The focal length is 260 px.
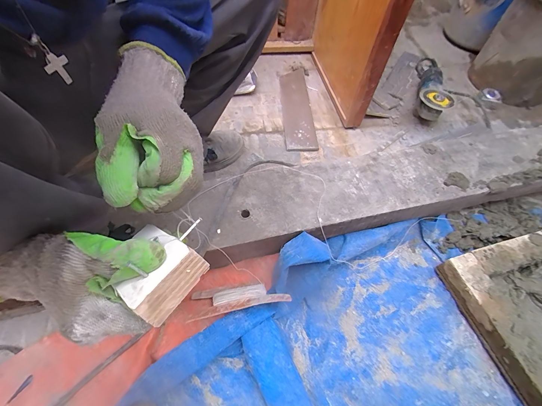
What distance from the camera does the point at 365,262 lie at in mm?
547

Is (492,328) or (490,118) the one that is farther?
(490,118)

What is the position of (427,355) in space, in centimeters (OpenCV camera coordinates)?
(27.4, 26.8, 46.2)

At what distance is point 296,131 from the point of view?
0.735 metres

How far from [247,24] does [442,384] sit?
0.653m

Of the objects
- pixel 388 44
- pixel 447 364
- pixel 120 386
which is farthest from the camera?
pixel 388 44

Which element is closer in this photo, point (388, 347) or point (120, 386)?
point (120, 386)

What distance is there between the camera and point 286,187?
0.509 meters

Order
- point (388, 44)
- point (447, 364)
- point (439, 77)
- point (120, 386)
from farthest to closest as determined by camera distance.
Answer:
point (439, 77) → point (388, 44) → point (447, 364) → point (120, 386)

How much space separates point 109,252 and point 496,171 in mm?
692

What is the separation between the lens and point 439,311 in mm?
501

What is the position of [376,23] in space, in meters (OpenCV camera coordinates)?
(0.224, -0.382, 0.561)

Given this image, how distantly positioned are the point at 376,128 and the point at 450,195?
1.047ft

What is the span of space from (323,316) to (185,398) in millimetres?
263

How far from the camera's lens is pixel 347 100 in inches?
29.17

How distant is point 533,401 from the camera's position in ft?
1.316

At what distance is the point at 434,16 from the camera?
1.076 m

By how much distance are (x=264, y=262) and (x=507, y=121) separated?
0.844m

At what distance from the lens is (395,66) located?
37.12 inches

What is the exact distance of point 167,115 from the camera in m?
0.219

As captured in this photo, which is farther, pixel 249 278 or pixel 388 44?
pixel 388 44

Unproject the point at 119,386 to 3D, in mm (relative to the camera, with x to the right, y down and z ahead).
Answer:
(-232, 282, 404)

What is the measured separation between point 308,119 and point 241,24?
40.4 cm
